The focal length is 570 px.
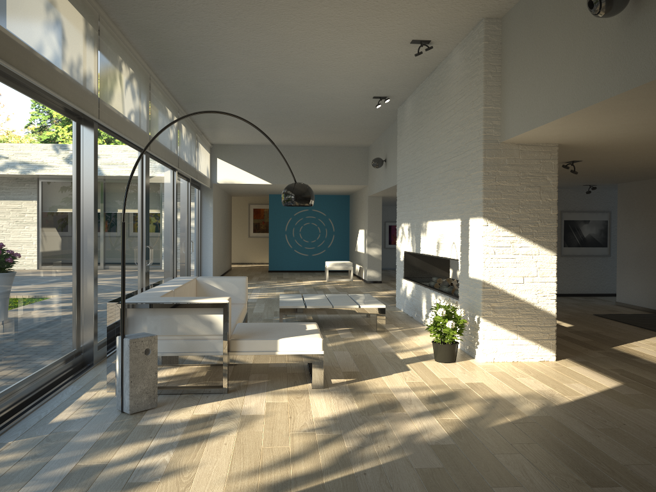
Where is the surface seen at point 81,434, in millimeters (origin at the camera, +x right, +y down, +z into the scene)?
(-1393, 1105, 3204)

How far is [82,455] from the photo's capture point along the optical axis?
115 inches

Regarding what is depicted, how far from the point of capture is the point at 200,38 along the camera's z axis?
5.59 meters

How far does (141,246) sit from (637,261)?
23.5 ft

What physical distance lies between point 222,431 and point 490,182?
315 cm

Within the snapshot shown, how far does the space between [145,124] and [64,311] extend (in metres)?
2.72

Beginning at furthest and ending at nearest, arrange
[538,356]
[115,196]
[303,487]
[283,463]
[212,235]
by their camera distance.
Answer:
[212,235] > [115,196] > [538,356] > [283,463] > [303,487]

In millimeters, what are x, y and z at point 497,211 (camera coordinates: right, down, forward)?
(1505, -239, 5045)

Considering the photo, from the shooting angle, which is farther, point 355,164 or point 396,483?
point 355,164

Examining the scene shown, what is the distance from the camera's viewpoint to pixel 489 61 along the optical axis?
16.5ft

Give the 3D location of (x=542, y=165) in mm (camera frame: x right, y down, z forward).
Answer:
(1919, -652, 5071)

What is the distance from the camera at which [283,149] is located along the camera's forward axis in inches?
494

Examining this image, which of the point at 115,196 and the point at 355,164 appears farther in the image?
the point at 355,164

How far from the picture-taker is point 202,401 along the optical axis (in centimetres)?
384

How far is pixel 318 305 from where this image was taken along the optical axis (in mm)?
6489

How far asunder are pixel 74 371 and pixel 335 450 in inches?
105

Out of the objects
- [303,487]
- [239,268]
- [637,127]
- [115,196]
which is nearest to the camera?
[303,487]

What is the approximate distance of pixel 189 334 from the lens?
4.08m

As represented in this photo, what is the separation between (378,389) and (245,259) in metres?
15.9

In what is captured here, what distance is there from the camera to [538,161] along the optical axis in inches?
199

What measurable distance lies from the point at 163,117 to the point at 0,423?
487 cm

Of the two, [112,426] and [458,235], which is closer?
[112,426]

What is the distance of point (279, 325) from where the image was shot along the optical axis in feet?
15.6
